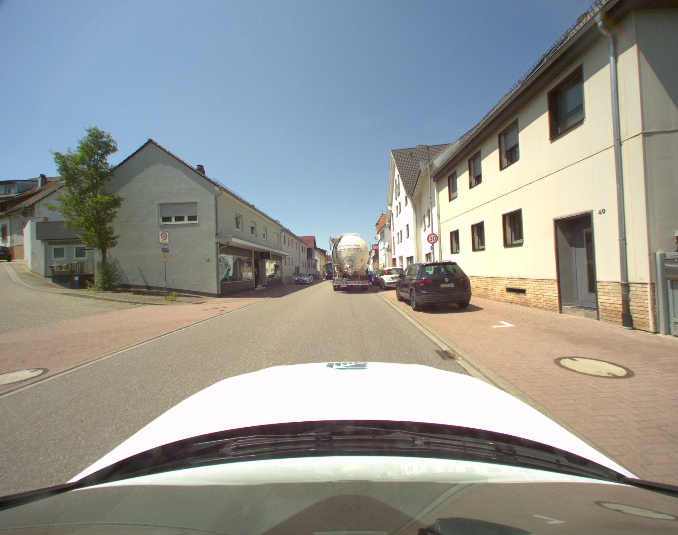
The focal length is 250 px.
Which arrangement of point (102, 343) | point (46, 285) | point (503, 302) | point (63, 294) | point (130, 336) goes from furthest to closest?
point (46, 285) > point (63, 294) > point (503, 302) > point (130, 336) > point (102, 343)

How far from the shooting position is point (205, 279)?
15.3 metres

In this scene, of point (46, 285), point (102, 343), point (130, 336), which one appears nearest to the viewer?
point (102, 343)

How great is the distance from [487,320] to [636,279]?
280 centimetres

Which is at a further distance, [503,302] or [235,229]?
[235,229]

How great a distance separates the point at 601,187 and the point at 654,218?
1.13 m

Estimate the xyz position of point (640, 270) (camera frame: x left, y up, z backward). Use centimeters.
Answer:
(-584, -9, -499)

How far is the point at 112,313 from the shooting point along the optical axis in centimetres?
940

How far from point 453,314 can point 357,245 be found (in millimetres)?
9196

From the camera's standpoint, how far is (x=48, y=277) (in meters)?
17.8

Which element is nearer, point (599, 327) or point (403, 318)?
point (599, 327)

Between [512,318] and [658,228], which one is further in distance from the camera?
[512,318]

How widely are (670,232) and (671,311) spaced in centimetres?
148

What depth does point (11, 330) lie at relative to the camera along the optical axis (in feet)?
22.4

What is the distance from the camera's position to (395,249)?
2961cm

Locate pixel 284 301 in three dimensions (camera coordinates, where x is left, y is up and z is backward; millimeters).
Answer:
(3099, -1821, -13261)

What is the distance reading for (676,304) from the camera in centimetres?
460

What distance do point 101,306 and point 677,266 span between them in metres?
16.8

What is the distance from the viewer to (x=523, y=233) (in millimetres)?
7973

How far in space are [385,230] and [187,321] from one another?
3268 cm

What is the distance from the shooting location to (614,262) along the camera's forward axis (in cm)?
545

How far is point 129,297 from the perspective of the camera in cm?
1220

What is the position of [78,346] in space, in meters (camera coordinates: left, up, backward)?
(5.84, -1.75, -5.59)
